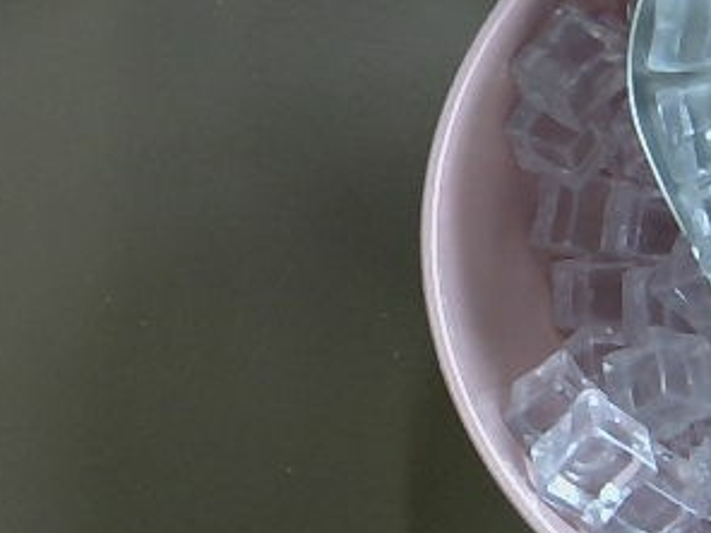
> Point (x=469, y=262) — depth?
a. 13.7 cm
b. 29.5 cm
b
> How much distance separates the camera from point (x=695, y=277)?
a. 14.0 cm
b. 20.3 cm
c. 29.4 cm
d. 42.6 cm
c
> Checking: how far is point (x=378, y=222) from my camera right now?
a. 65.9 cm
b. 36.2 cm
b
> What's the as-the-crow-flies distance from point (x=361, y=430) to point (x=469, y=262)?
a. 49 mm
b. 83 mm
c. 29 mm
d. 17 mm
b
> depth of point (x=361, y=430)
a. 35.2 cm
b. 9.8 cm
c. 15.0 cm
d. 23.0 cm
a
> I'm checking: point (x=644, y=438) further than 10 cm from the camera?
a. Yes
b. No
a
